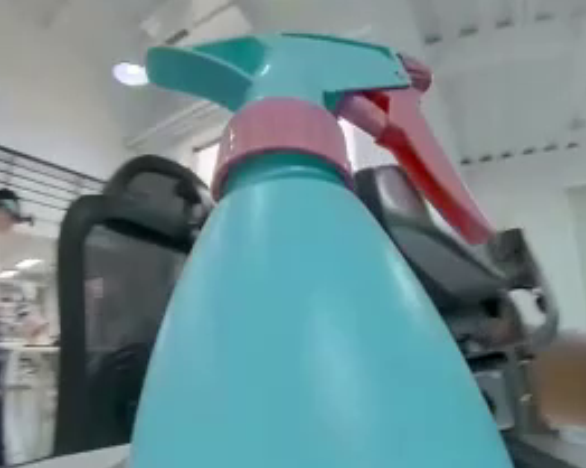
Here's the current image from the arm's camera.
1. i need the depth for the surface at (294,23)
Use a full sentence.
The surface at (294,23) appears at a camera distance of 111.2 in.
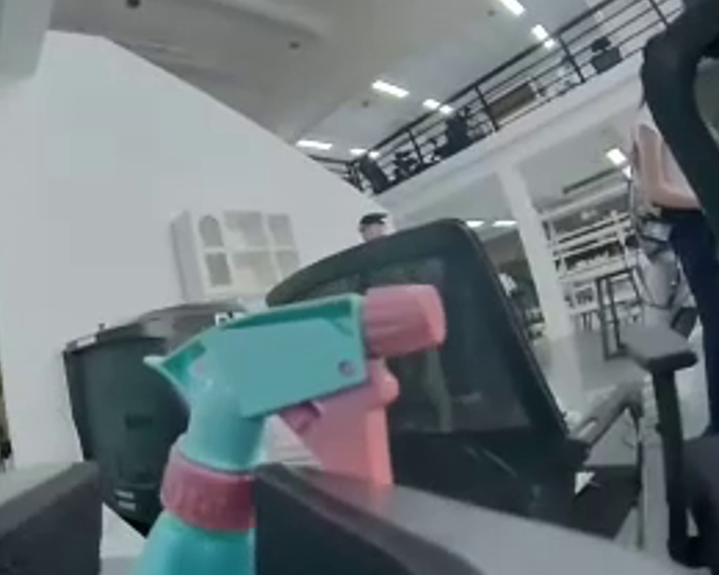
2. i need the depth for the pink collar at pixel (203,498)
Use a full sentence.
The pink collar at pixel (203,498) appears at a camera distance of 3.9 in.
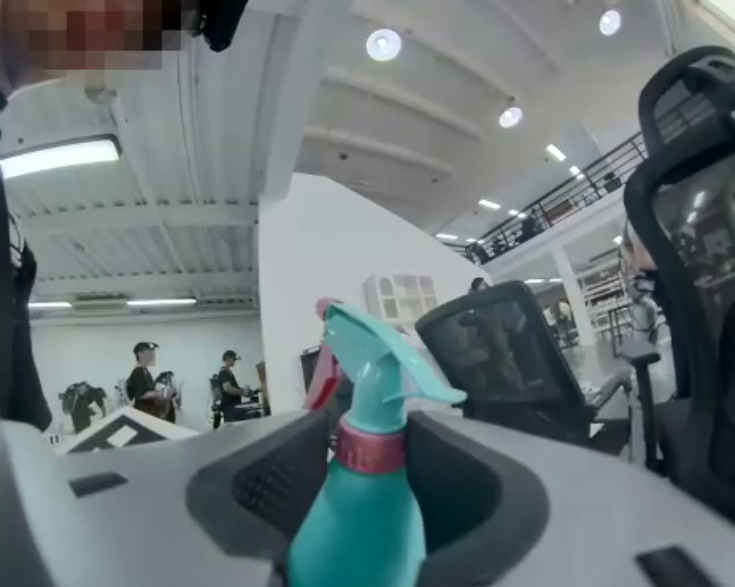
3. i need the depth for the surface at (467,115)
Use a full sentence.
The surface at (467,115) appears at a camera distance of 150.5 in.
